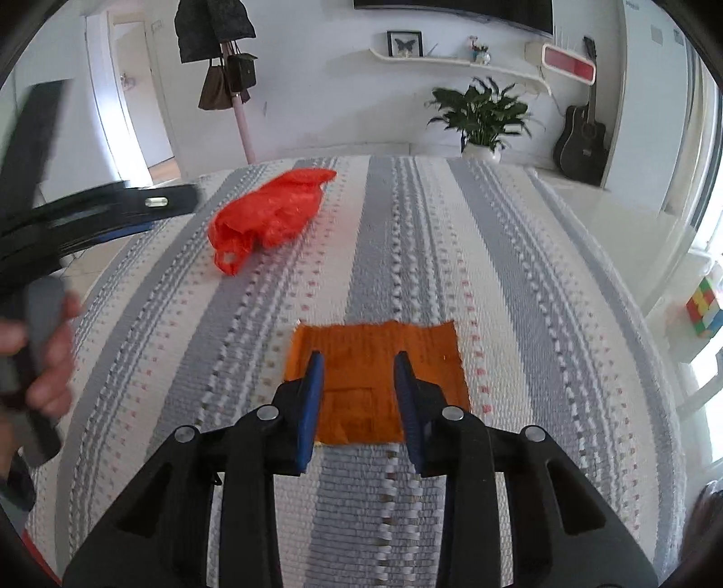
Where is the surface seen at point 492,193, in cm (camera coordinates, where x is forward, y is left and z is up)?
(32.4, -17.4, 13.5)

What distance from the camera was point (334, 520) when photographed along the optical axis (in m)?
0.110

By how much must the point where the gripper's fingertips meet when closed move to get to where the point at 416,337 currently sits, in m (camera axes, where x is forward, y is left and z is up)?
(0.051, -0.035, 0.009)

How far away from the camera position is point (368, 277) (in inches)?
9.08

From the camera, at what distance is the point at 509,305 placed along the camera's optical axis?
19.9cm

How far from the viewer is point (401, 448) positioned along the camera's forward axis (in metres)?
0.136

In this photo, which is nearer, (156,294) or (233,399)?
(233,399)

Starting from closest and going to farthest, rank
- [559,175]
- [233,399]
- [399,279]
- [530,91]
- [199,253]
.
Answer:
[233,399] < [399,279] < [199,253] < [530,91] < [559,175]

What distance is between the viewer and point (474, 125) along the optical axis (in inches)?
40.29

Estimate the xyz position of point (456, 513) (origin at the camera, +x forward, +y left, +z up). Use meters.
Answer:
(0.043, -0.020, -0.046)

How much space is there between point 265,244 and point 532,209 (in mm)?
318

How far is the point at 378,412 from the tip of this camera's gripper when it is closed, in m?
0.033

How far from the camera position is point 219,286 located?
0.237 metres

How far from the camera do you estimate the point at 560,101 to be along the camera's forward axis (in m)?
1.051

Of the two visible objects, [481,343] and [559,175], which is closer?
[481,343]

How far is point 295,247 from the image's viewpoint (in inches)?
10.45

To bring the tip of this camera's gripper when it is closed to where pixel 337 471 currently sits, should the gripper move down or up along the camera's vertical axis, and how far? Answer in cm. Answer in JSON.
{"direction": "down", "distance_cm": 5.9}

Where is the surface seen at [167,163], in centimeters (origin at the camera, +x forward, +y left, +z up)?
(235.3, 220.8, 149.4)

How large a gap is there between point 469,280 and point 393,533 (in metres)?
0.193

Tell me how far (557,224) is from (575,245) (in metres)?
0.042

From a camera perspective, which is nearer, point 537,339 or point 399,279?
point 537,339

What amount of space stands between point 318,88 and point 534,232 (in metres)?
1.513

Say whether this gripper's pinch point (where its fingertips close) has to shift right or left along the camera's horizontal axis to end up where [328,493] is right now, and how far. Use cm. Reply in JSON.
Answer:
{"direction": "left", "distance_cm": 1.9}

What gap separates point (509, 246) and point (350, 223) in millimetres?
166

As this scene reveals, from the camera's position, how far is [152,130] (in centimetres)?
216.1

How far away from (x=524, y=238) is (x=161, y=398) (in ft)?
1.202

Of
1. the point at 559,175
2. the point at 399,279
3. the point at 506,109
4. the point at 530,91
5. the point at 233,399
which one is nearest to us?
the point at 233,399
